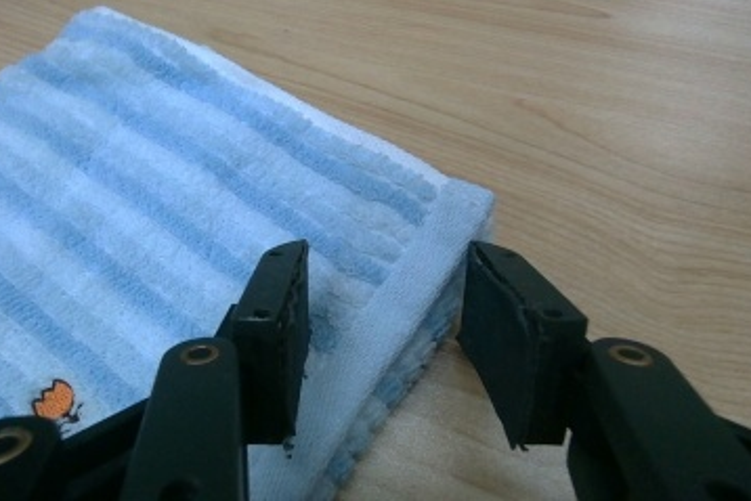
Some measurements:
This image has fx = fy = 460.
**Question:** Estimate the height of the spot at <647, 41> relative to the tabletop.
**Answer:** About 0.0 cm.

